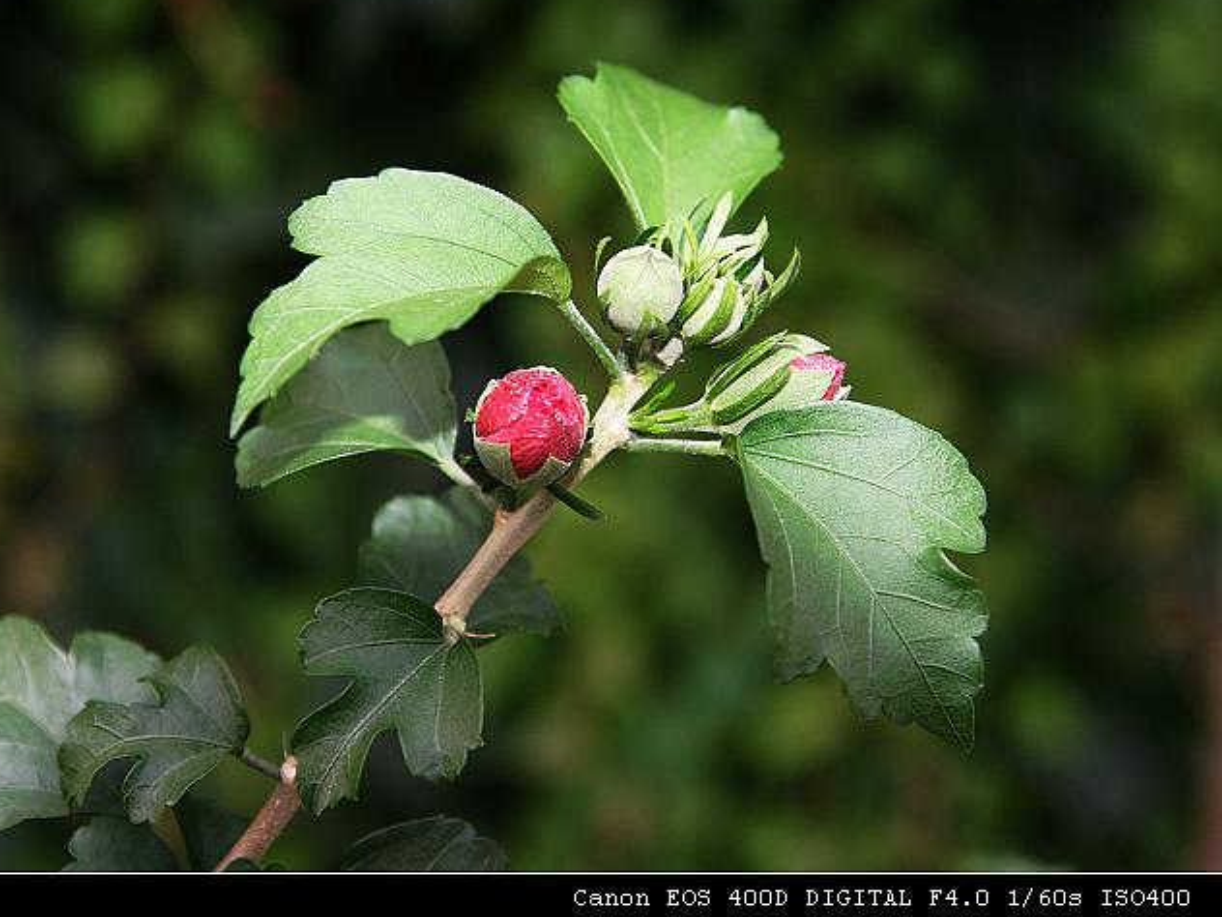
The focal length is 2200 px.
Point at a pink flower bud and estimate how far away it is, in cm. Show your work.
Position in the image: (528, 426)
Edge pixels: (507, 484), (553, 370)
Span in the image = √((553 − 507)² + (484 − 370)²) = 123 px
Physical span ≈ 1.7 cm
Distance = focal length × physical span ÷ span in the image = 2200 × 1.7 ÷ 123 = 30.4 cm
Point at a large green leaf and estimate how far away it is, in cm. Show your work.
Position in the image: (872, 558)
Edge pixels: (807, 407), (965, 747)
Span in the image = √((965 − 807)² + (747 − 407)²) = 375 px
Physical span ≈ 5.1 cm
Distance = focal length × physical span ÷ span in the image = 2200 × 5.1 ÷ 375 = 29.9 cm
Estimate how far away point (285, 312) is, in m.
0.289
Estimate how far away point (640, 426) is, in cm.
31.1
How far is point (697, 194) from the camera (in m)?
0.351
